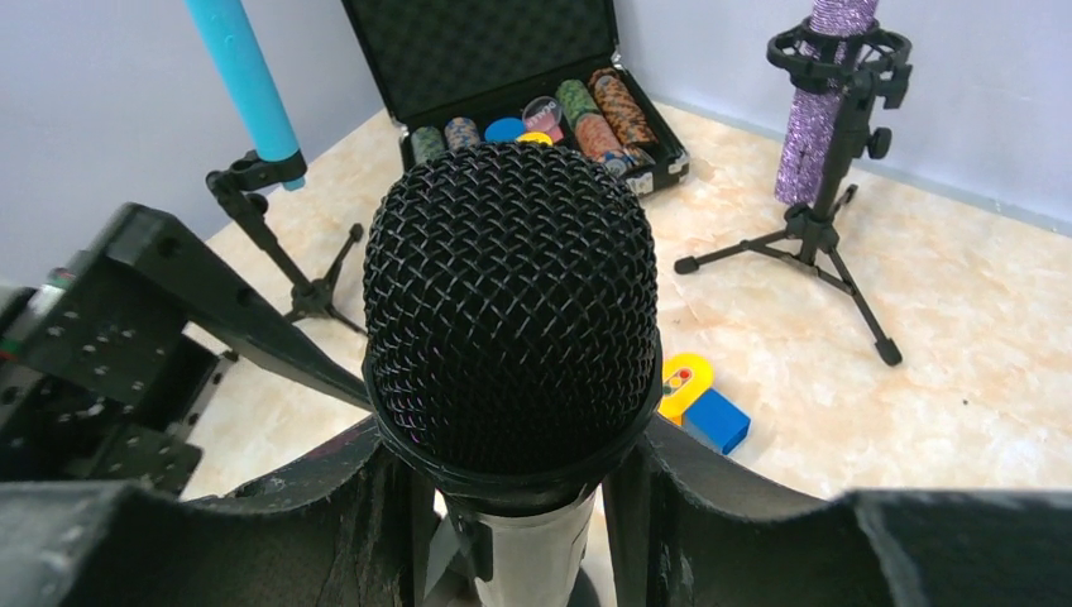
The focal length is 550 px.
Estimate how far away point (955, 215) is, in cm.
50.6
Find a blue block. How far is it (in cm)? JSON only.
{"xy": [716, 424], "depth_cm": 40.3}
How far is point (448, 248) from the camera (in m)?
0.074
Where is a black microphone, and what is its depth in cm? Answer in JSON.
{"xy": [511, 367], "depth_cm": 7.4}
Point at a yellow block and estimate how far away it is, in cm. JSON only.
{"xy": [687, 369], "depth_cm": 43.2}
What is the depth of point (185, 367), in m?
0.236
